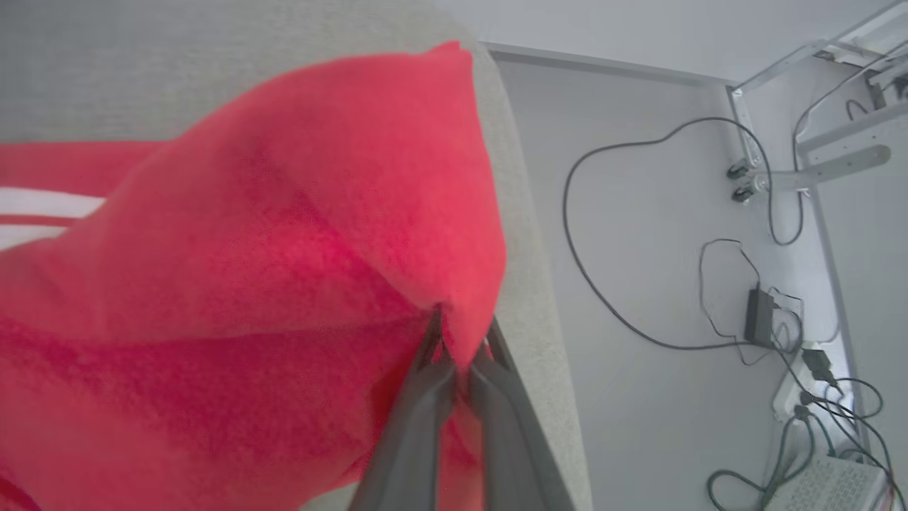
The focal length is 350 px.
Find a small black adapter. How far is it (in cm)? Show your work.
Position in the image: (761, 304)
Edges: (758, 344), (759, 289)
Size in pixels = √((759 − 758)² + (344 − 289)²) = 55 px
True size ≈ 10.8 cm
Depth = focal length × true size ÷ size in pixels = 350 × 10.8 ÷ 55 = 68.7 cm
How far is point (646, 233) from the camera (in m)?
0.628
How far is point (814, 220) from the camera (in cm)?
77.6
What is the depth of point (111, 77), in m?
0.188
